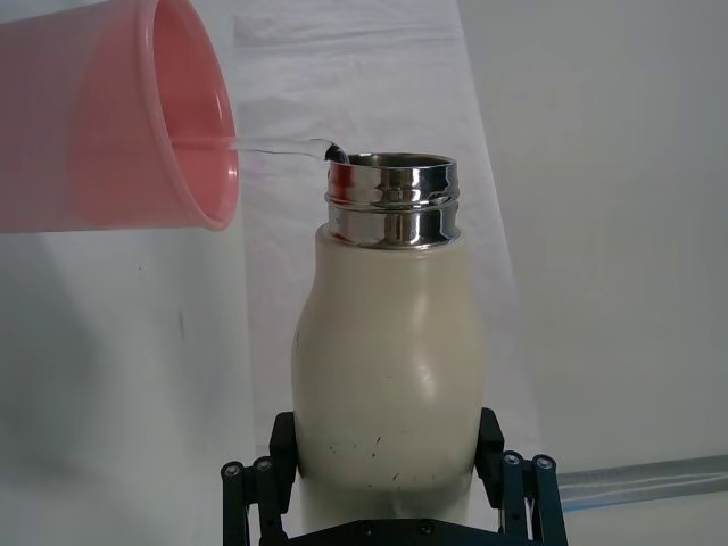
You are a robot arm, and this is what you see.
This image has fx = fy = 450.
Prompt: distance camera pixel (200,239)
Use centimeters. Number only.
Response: 35.4

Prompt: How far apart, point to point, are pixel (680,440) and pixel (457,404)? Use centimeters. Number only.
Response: 75.1

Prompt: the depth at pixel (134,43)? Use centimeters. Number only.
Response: 10.0

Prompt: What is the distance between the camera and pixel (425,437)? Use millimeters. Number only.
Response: 139

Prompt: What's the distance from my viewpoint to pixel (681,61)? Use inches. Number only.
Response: 27.6

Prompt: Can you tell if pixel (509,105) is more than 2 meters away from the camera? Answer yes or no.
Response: No.

